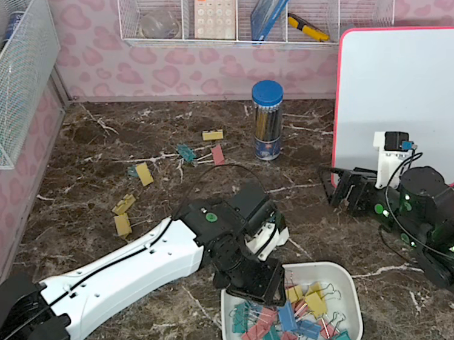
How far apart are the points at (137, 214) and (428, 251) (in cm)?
63.2
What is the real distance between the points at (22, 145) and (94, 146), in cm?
29.0
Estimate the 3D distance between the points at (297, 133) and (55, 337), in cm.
82.0
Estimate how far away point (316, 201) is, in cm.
102.6
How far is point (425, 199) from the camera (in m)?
0.597
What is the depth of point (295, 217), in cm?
100.2
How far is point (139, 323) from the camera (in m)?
0.863
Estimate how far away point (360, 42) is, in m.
0.844
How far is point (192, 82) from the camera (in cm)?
123.3
